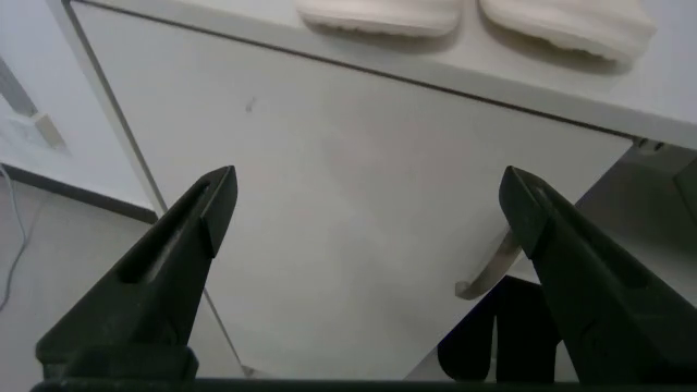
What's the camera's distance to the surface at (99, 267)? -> Its depth is about 88.7 cm.
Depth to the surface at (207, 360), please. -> 77.9 cm.
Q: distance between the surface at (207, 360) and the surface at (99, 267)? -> Best guess: 38.0 cm.
